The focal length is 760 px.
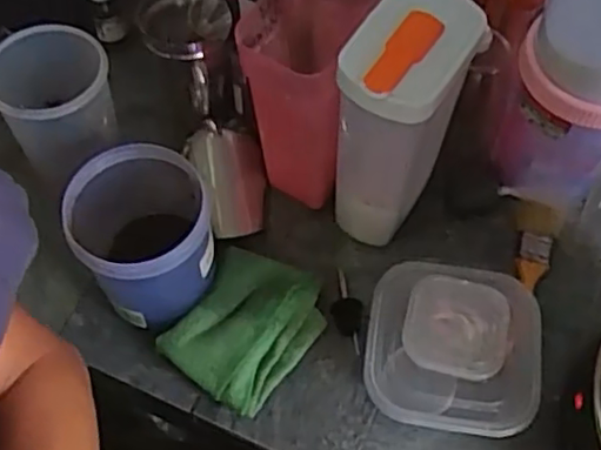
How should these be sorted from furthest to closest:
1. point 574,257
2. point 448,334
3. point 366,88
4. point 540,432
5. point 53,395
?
point 574,257 → point 540,432 → point 448,334 → point 366,88 → point 53,395

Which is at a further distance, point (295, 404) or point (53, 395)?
point (295, 404)

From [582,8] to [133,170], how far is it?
0.388 metres

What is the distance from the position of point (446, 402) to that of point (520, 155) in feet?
0.953

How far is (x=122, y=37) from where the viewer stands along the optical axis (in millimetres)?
833

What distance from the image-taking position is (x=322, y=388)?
688 mm

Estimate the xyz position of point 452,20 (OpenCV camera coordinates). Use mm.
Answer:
(116, -157, 578)

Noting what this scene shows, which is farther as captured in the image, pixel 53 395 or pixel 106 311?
pixel 106 311

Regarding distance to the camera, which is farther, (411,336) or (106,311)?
(106,311)

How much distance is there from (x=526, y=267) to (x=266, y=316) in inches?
10.27

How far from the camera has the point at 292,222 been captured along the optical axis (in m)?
0.766

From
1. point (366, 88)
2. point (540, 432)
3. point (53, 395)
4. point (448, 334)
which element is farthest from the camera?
point (540, 432)

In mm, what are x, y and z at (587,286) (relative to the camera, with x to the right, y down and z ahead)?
(293, 63, 773)

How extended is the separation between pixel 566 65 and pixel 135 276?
1.273 ft

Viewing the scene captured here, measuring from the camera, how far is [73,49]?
646mm

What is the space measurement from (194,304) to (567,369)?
358 mm

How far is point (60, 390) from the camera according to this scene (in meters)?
0.453

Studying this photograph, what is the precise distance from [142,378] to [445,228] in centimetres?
33.4

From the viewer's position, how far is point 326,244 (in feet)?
2.491

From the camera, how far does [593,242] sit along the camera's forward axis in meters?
0.750

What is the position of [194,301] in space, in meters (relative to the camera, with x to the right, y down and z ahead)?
(-0.094, 0.068, 0.675)

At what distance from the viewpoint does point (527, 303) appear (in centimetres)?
64.8

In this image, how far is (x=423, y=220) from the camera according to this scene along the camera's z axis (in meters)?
0.787
